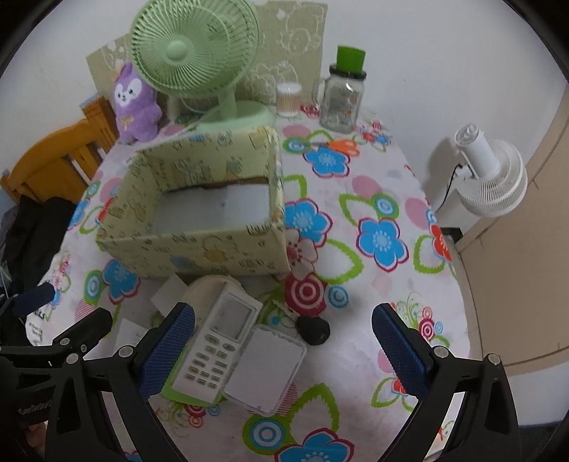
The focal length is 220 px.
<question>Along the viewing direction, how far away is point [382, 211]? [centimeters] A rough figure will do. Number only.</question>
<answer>31</answer>
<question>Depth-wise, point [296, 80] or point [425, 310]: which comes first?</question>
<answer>point [425, 310]</answer>
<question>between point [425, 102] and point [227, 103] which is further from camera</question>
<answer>point [425, 102]</answer>
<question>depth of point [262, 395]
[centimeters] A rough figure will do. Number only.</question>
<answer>17</answer>
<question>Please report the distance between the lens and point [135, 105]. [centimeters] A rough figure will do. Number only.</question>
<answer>33</answer>
